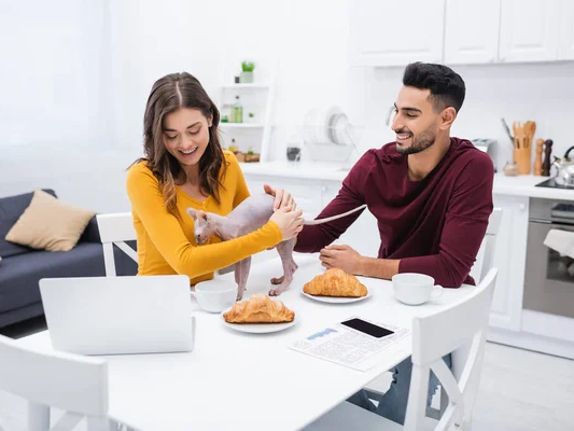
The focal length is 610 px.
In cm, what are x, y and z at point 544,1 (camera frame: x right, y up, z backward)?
(132, 109, -316)

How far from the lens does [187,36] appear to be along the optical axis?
15.4 ft

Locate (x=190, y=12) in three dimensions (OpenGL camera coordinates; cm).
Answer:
(-75, 156, -470)

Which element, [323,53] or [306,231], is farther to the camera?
[323,53]

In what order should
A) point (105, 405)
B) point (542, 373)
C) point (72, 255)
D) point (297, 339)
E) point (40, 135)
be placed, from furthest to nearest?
1. point (40, 135)
2. point (72, 255)
3. point (542, 373)
4. point (297, 339)
5. point (105, 405)

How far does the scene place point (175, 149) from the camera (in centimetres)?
180

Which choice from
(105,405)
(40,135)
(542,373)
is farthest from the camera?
(40,135)

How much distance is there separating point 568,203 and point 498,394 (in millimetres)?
992

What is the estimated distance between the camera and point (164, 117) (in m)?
1.77

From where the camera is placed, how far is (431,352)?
43.2 inches

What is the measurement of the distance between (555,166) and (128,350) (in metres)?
2.90

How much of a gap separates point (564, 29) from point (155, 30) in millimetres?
2901

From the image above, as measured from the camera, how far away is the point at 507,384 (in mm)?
2832

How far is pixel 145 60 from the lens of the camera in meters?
4.69

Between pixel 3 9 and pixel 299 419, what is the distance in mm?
3819

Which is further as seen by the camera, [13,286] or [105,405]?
[13,286]

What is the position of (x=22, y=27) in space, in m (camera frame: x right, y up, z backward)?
(-1.76, 1.25, -4.03)

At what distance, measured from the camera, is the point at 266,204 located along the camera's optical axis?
1.75m

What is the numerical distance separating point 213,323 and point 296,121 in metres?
3.23

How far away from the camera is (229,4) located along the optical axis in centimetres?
475

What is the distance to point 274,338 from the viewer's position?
1.40m

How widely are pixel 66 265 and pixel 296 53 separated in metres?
2.23

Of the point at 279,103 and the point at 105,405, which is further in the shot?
the point at 279,103
